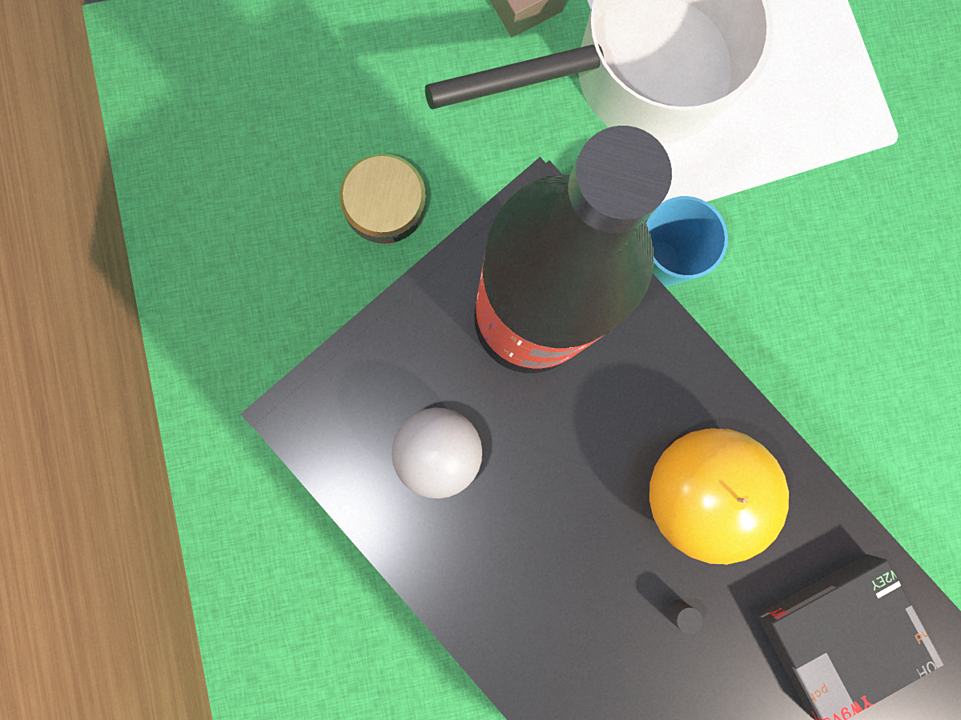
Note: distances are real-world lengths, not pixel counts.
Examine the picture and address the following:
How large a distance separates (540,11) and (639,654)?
63.0cm

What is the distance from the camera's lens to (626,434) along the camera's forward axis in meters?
0.546

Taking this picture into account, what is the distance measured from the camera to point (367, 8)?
0.856m

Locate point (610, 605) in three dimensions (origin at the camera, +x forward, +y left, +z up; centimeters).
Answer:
(53.5, -8.5, -16.1)

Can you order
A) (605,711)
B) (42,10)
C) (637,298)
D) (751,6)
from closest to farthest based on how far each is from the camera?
(637,298) < (605,711) < (42,10) < (751,6)

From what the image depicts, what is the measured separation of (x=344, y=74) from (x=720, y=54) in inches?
15.58

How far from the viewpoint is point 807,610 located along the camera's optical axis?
51.2 centimetres

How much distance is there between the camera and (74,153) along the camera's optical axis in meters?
0.739

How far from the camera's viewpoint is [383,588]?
2.620ft

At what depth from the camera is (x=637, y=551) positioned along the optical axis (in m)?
0.539

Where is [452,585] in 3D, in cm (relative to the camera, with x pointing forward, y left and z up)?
(53.3, 1.8, -14.7)

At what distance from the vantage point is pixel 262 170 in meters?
0.835

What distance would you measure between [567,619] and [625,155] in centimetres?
36.5

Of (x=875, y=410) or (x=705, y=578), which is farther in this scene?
(x=875, y=410)

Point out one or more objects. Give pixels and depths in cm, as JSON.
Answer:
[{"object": "cup", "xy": [686, 239], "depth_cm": 80.5}, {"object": "can", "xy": [383, 198], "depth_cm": 80.1}]

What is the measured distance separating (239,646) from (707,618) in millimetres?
471

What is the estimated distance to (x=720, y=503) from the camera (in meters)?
0.469

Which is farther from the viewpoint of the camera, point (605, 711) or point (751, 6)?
point (751, 6)
